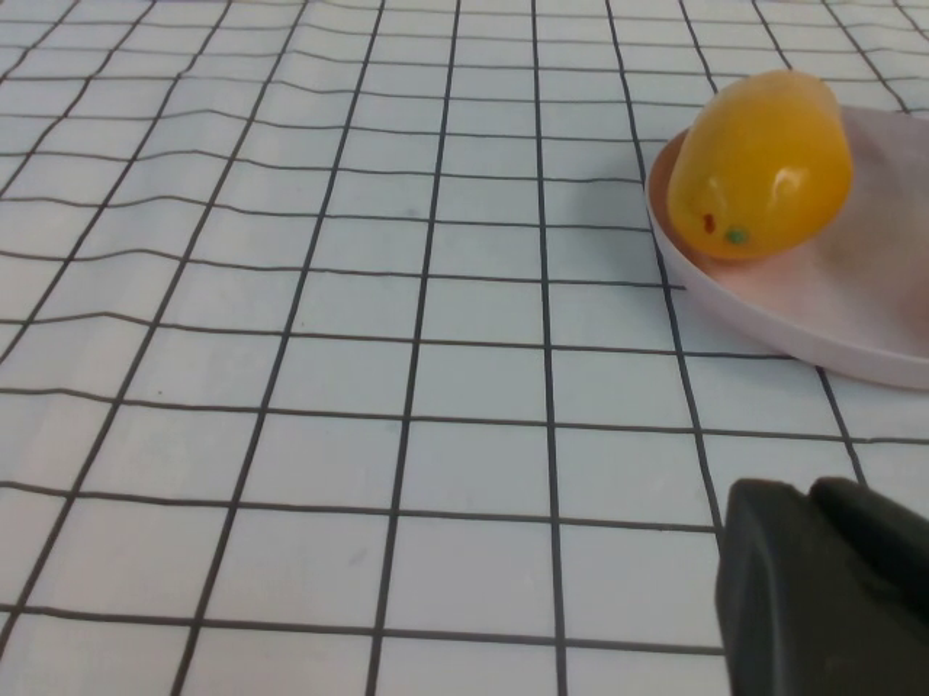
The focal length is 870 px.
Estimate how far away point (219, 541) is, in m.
0.249
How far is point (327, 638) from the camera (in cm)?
22.8
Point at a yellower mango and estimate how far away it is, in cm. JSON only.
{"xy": [759, 166], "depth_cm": 30.3}
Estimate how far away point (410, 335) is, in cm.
31.4
